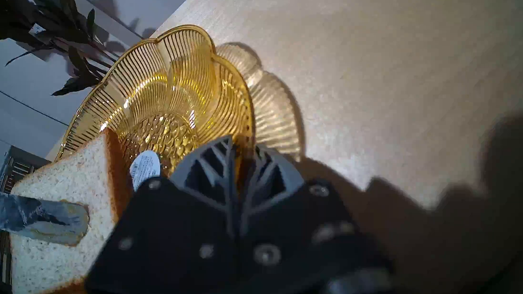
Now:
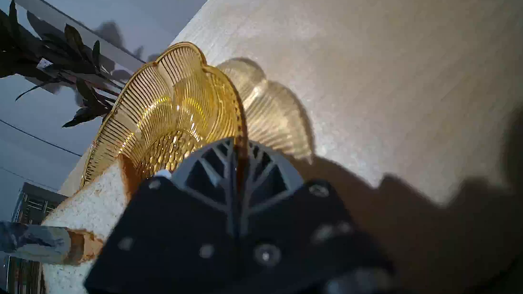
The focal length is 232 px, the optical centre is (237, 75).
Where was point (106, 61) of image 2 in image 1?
[99, 31]
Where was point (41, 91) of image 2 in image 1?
[32, 57]
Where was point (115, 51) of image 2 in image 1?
[109, 22]
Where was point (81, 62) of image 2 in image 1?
[74, 30]
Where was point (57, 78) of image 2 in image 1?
[49, 44]
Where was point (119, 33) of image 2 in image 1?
[115, 4]
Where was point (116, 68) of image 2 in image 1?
[110, 39]
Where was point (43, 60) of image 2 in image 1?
[36, 26]
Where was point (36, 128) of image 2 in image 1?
[24, 94]
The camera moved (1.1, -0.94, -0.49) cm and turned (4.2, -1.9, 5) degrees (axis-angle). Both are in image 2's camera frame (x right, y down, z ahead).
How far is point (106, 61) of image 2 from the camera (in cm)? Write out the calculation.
Same point in image 1: (99, 31)
Lens distortion: too large to triangulate
Depth: about 148.4 cm
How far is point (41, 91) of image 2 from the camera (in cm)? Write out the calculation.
Same point in image 1: (32, 57)
Lens distortion: too large to triangulate
Depth: about 164.5 cm
